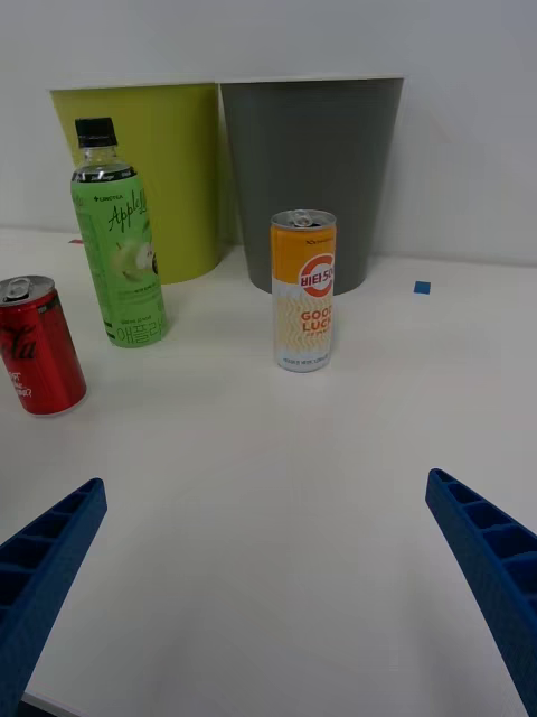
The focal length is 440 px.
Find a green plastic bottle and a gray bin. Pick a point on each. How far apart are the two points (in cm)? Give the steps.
Green plastic bottle: pixel (111, 207), depth: about 37.4 cm
Gray bin: pixel (338, 148), depth: about 43.5 cm
Gap across the image: about 22.0 cm
Depth gap = 43.5 - 37.4 = 6.1 cm
Distance = sqrt(gap across the image^2 + depth gap^2) = sqrt(22.0^2 + 6.1^2) = 22.8 cm
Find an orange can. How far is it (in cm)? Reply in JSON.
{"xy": [302, 250], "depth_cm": 33.8}
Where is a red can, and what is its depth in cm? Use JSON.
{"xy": [36, 344], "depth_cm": 32.5}
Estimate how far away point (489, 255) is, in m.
0.61
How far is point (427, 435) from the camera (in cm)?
33.0
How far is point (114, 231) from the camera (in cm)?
38.4
